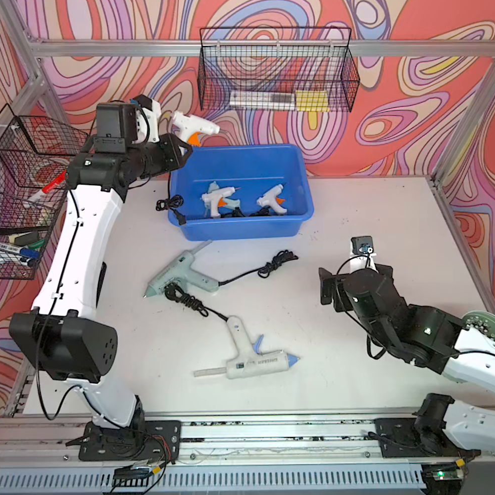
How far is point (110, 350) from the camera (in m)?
0.507
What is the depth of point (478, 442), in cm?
59.0
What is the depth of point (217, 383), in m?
0.821
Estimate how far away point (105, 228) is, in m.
0.508
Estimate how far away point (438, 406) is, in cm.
68.0
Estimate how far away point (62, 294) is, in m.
0.448
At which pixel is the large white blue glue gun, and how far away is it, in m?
(247, 361), 0.815 m
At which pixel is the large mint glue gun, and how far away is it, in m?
(182, 269), 0.980 m
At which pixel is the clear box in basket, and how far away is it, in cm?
(267, 100), 83.7 cm
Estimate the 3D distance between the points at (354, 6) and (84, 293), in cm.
85.4
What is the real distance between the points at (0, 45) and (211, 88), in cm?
50.2
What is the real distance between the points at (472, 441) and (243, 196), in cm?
79.0
